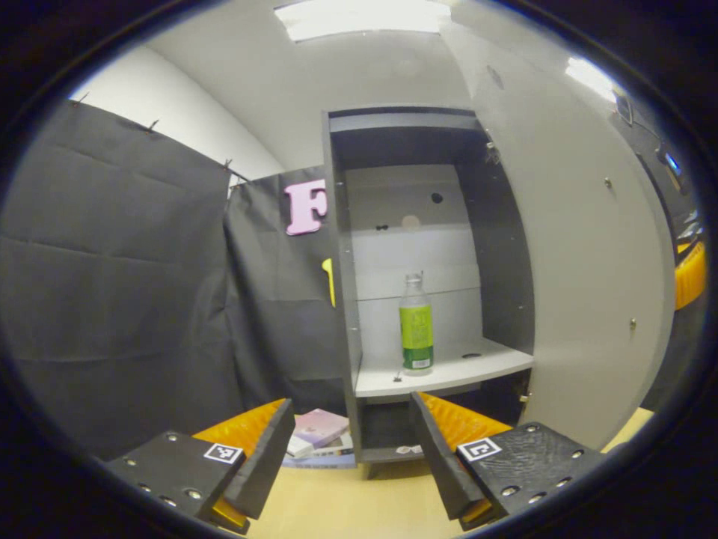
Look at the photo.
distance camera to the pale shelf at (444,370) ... 42 centimeters
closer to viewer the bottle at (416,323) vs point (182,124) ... the bottle at (416,323)
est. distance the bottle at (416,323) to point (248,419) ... 37 centimeters
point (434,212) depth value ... 69 centimeters
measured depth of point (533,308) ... 37 centimeters
